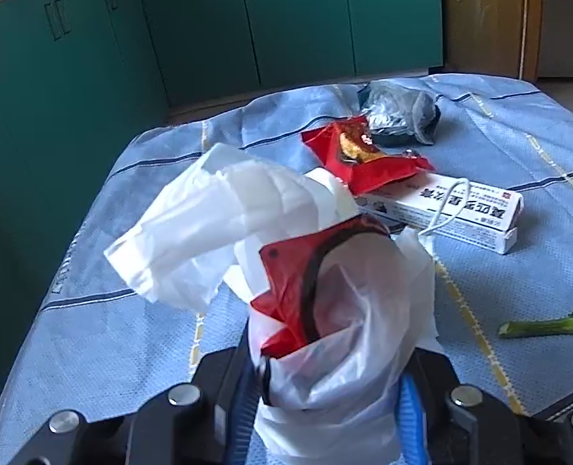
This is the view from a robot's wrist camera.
What's farther from the viewpoint: the white plastic bag at (340, 323) or the red snack packet at (366, 159)?
The red snack packet is the more distant one.
What's the length of the vector from the blue tablecloth at (570, 205) to the white carton at (470, 213)? In m, please. Round it.
Estimated: 0.11 m.
I want the depth gap: how far behind the white carton at (470, 213) is the grey crumpled bag at (399, 112)? In m, please. Round it.
Roughly 0.11 m farther from the camera.
